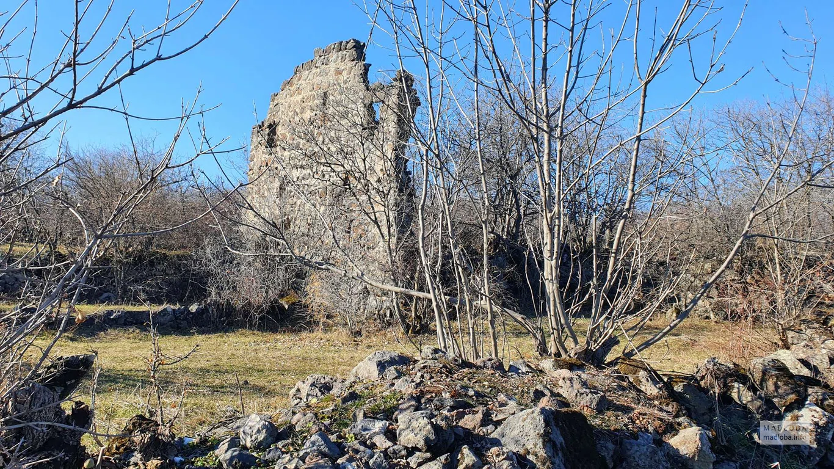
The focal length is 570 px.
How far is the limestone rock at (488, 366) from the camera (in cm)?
405.5
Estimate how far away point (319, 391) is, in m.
3.90
